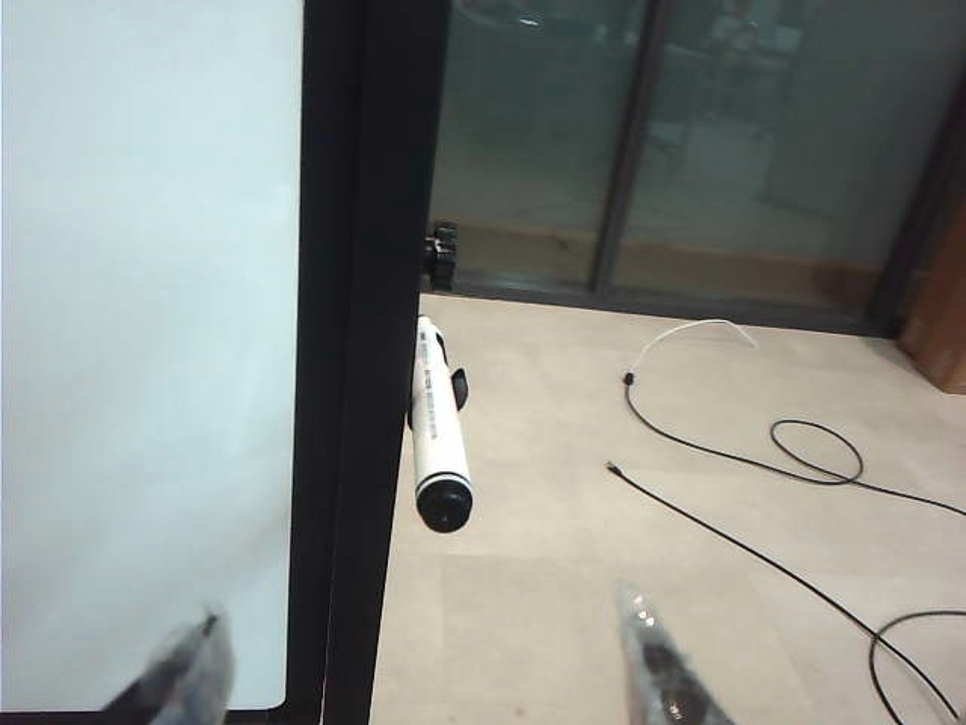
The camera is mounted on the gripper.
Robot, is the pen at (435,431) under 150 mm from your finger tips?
Yes
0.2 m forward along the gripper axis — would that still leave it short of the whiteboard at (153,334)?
No
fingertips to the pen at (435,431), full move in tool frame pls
Left 10 mm; down 43 mm; forward 100 mm
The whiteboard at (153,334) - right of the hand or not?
No
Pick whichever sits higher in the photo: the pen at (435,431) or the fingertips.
The pen at (435,431)
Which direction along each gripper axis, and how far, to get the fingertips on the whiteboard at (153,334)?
Left 98 mm; down 22 mm; forward 121 mm
